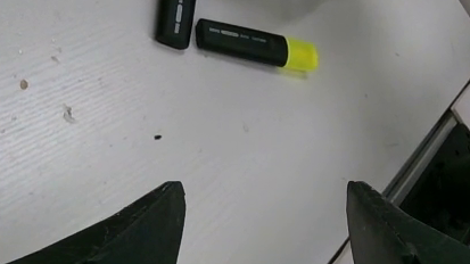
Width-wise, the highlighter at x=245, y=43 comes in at one inch.
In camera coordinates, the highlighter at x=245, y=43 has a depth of thirteen inches.
